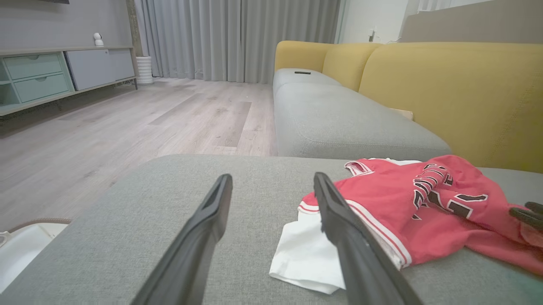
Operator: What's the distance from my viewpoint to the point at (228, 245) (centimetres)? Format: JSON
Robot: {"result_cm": 23.8}
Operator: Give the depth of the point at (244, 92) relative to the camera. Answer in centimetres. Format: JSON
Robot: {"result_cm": 280.3}
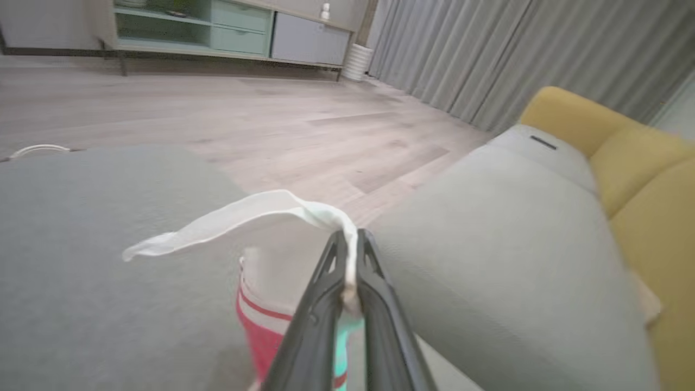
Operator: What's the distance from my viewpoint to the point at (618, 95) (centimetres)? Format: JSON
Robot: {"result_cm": 236.1}
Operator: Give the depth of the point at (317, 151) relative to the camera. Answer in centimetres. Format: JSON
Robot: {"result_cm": 143.6}
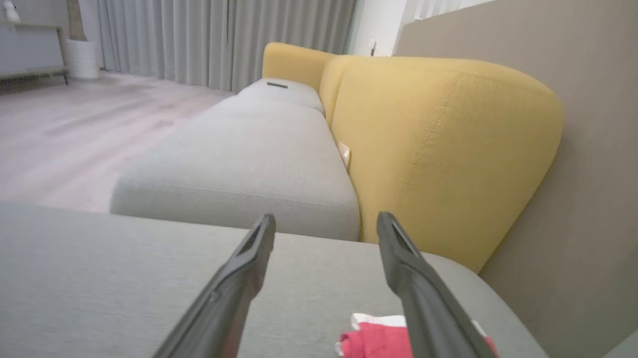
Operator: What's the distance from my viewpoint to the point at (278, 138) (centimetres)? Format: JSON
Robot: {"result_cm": 82.2}
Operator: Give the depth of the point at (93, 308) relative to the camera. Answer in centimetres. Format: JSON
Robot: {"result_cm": 21.9}
